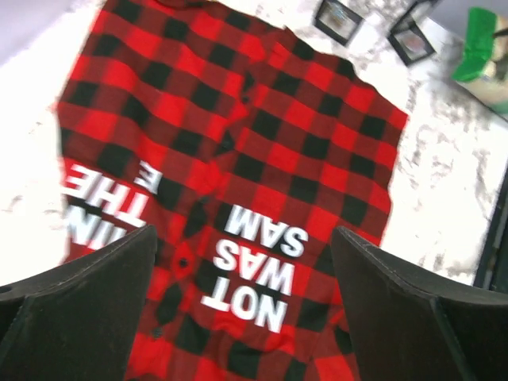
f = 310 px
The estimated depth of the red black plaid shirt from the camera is 42.6 centimetres.
